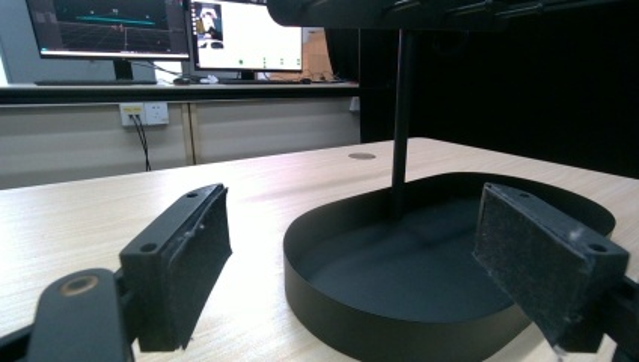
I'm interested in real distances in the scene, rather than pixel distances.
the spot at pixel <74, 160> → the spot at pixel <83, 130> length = 11.8 centimeters
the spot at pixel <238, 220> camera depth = 32.2 centimeters
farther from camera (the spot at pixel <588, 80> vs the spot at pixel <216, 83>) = the spot at pixel <216, 83>
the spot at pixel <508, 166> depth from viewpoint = 52.2 centimeters
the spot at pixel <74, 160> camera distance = 120.4 centimeters
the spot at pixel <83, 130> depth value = 119.5 centimeters
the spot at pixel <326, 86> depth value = 153.3 centimeters
